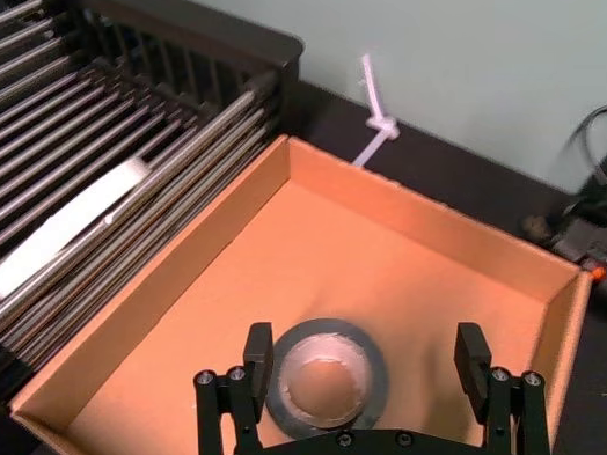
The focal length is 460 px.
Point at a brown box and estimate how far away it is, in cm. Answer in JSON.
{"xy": [312, 236], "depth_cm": 29.6}
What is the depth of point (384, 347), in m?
0.25
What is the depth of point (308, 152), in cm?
29.8
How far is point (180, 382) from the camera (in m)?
0.23
